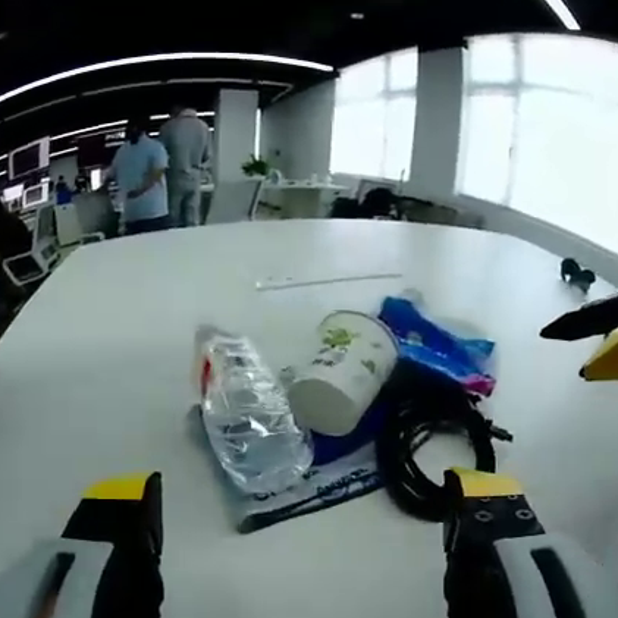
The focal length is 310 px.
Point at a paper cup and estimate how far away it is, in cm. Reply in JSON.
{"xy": [332, 389], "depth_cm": 19.3}
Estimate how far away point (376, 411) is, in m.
0.230
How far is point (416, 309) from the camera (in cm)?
29.3
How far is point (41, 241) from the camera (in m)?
1.828
